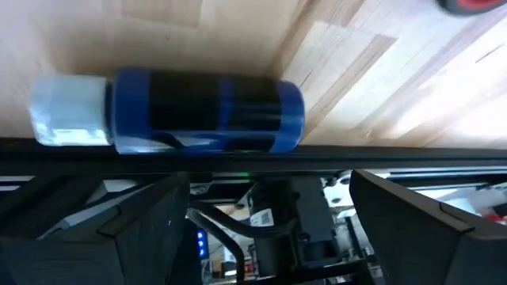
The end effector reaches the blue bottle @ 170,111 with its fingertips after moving 4 cm left, 3 cm up and 1 cm back.
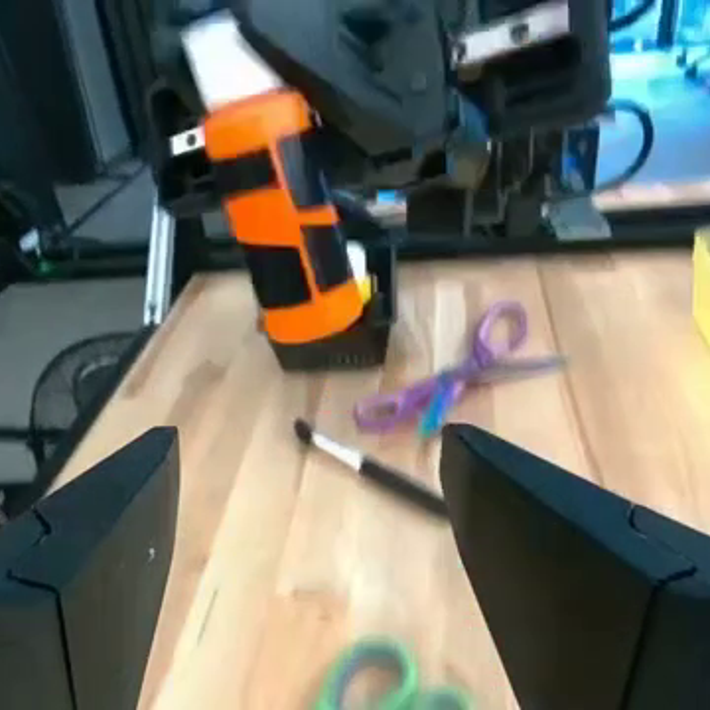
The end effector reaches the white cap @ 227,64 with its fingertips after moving 2 cm left, 7 cm up and 11 cm forward.
